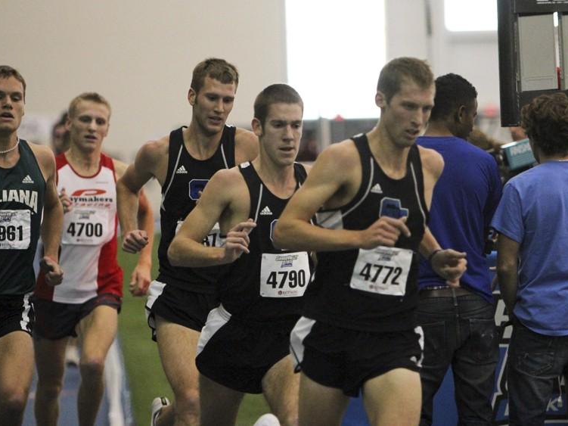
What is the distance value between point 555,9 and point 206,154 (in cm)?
193

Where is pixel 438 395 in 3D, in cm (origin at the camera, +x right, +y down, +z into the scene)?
(83, 98, 1157)

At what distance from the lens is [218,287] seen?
9.52 meters

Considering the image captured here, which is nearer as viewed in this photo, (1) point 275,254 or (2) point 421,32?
(1) point 275,254

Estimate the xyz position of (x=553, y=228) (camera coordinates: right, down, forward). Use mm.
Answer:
(1179, 66, 9428)

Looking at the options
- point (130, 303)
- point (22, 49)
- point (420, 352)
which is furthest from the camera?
point (22, 49)

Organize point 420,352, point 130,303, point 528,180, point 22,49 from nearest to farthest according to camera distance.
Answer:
point 420,352 → point 528,180 → point 130,303 → point 22,49

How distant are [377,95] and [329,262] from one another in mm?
665

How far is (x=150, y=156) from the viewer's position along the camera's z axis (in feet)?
37.2

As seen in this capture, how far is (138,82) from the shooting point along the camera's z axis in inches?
1507

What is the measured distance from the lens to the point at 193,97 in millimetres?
11188

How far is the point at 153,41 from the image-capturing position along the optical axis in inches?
1511

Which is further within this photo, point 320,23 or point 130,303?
point 320,23

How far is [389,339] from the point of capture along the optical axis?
7.93 metres

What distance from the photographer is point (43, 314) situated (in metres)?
13.1

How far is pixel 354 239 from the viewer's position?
7.48m

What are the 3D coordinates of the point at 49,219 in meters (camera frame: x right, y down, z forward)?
(-1.27, 0.03, 11.64)

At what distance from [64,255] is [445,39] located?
27.7m

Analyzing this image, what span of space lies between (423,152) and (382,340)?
85 centimetres

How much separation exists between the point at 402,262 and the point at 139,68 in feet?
101

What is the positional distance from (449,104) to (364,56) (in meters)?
29.5

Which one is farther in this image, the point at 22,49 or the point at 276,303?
the point at 22,49

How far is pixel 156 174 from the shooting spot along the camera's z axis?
1132 cm
